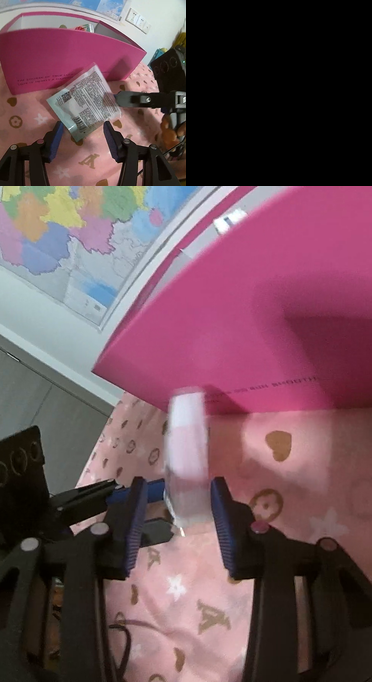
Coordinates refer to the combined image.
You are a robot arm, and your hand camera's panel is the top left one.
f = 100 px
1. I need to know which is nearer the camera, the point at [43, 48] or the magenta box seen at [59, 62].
point at [43, 48]
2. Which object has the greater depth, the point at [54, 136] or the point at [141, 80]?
point at [141, 80]
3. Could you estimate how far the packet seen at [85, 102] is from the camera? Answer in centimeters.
12.1
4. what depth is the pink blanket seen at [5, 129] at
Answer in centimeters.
7.9
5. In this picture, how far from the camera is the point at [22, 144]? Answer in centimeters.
7.9
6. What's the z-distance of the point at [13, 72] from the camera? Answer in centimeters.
8.8
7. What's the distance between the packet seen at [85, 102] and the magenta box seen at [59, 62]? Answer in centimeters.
6.2
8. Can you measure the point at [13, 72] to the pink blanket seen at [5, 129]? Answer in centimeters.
7.6
